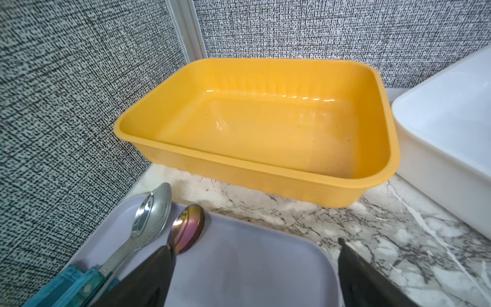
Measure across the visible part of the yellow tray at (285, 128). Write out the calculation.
Actual size ≈ 33.3 cm
Edges: (114, 128), (395, 135)
Size in the image = √((395 − 114)² + (135 − 128)²) = 281 px
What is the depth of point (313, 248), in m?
0.17
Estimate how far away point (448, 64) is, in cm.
35.2
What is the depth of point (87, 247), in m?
0.19
